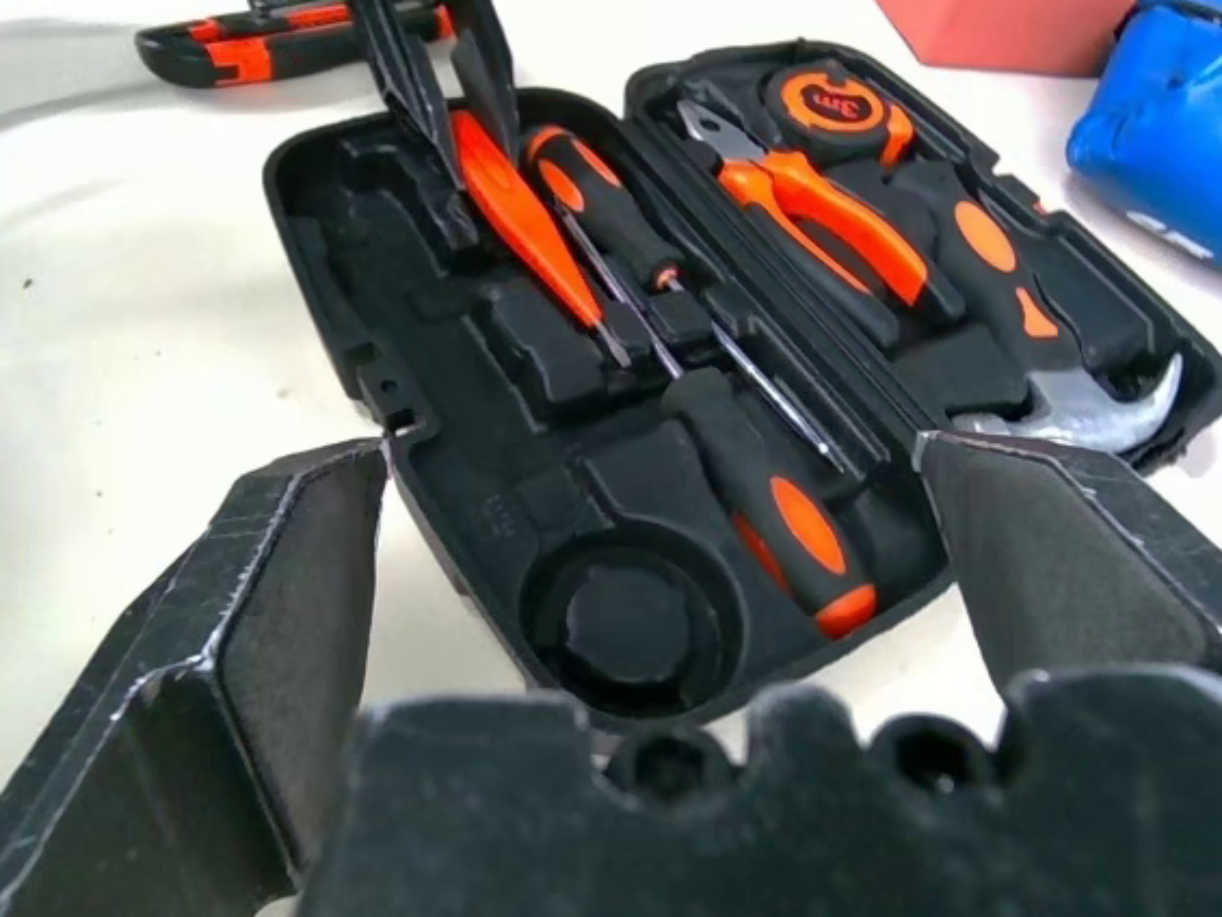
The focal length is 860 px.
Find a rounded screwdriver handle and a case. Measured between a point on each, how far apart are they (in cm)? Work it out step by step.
Rounded screwdriver handle: at (777, 507), depth: about 24.5 cm
Case: at (561, 496), depth: about 24.3 cm
Offset across the image: about 6.2 cm
Depth offset = 24.5 - 24.3 = 0.2 cm
Straight-line distance = sqrt(offset across the image^2 + depth offset^2) = sqrt(6.2^2 + 0.2^2) = 6.2 cm
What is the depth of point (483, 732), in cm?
5.2
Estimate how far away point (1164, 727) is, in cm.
5.1
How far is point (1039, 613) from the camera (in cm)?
7.8
